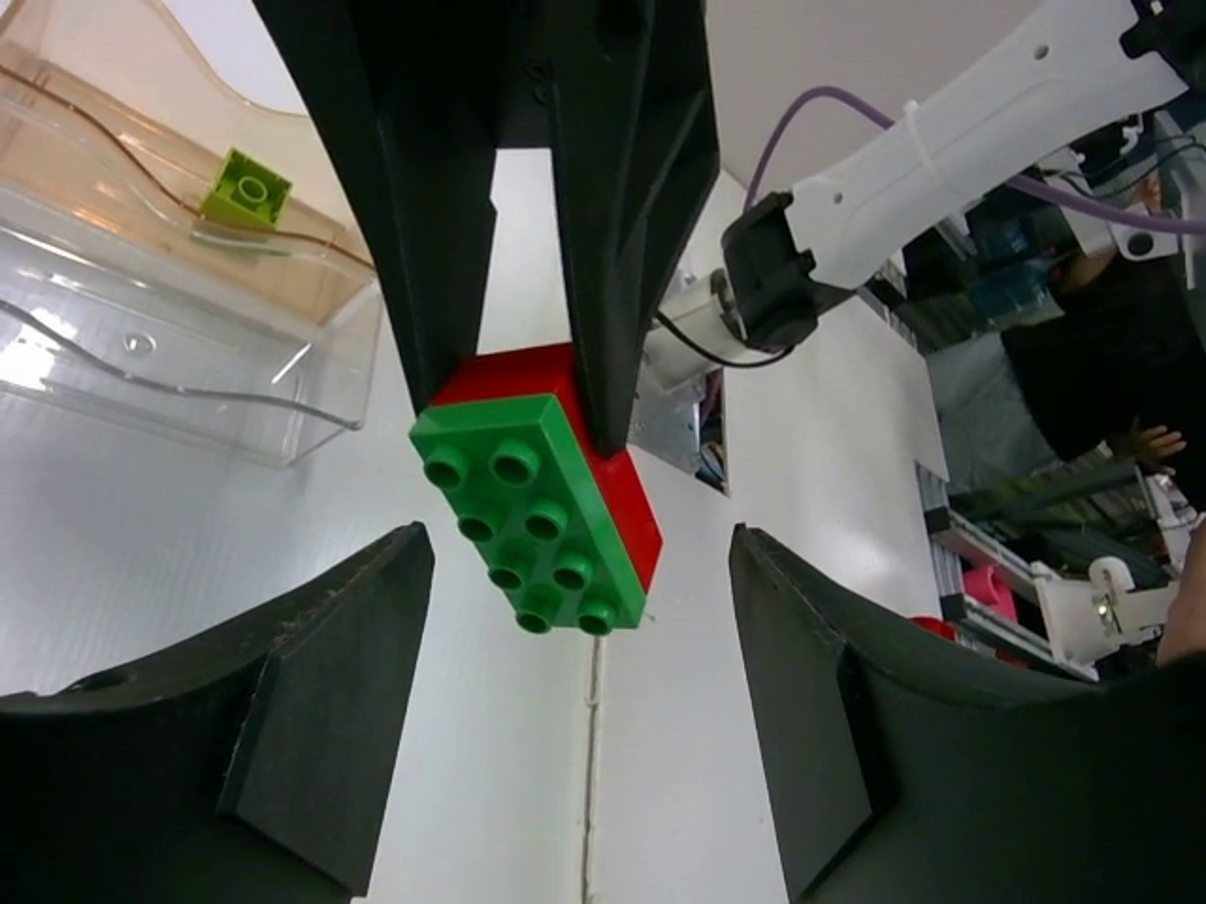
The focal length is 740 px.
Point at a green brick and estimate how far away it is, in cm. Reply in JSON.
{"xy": [504, 460], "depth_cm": 14.4}
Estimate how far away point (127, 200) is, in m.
0.337
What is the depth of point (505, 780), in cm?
37.2
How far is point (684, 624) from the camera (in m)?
0.502
